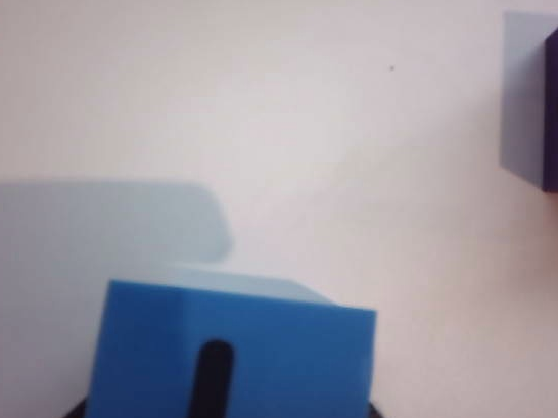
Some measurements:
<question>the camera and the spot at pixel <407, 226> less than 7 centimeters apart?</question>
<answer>Nope</answer>
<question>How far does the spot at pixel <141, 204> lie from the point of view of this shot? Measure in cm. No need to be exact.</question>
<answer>14 centimeters.</answer>
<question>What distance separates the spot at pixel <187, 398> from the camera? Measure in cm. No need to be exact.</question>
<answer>Estimated at 8 centimeters.</answer>
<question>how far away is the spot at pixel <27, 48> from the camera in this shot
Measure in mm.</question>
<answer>That's 150 millimeters.</answer>
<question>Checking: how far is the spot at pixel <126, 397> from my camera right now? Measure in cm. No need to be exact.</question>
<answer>8 centimeters or so.</answer>
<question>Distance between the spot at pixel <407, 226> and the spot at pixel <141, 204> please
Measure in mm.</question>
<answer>Straight line: 81 millimeters.</answer>
